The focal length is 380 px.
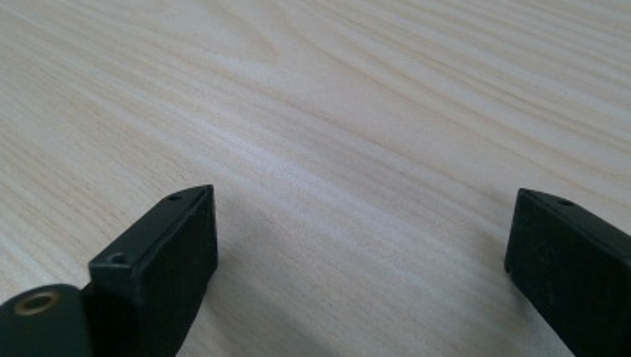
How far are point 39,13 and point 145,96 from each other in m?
0.070

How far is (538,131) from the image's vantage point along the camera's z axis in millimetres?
122

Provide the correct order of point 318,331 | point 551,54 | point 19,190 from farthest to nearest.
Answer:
point 551,54
point 19,190
point 318,331

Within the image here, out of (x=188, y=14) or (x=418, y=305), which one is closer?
(x=418, y=305)

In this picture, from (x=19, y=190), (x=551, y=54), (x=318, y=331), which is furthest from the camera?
(x=551, y=54)

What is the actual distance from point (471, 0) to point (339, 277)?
0.128 m

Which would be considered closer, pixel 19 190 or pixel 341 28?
pixel 19 190

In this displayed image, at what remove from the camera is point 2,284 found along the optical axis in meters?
0.102

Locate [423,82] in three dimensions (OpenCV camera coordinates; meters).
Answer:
(0.038, -0.034, 0.133)

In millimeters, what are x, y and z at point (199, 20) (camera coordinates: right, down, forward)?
(-46, -63, 152)

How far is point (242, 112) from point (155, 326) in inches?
3.14

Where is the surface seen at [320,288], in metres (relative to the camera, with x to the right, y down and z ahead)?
(0.001, 0.029, 0.099)

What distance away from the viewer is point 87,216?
0.111m

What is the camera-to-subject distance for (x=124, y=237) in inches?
2.61

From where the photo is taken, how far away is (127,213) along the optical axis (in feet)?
0.363

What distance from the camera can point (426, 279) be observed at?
0.326 ft

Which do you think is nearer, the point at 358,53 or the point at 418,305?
the point at 418,305

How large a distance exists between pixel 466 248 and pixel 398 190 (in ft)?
0.081

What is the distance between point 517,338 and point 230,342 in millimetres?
71

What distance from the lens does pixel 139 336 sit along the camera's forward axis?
0.201 ft

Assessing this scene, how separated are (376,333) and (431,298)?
17 millimetres

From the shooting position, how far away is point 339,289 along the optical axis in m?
0.099

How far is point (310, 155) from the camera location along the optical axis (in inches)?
4.69
